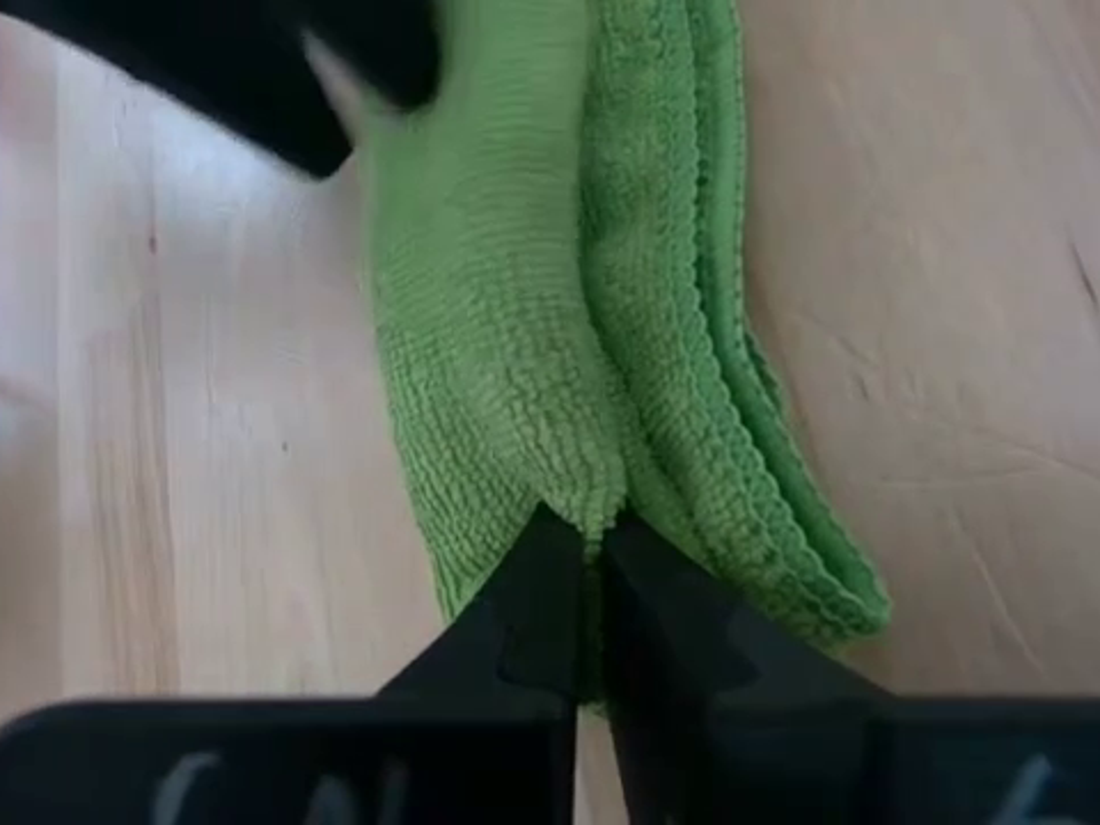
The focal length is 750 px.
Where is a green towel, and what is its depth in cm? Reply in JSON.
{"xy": [571, 509], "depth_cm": 9.8}
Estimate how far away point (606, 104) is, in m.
0.123
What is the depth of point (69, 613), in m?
0.174
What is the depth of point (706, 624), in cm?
6.8
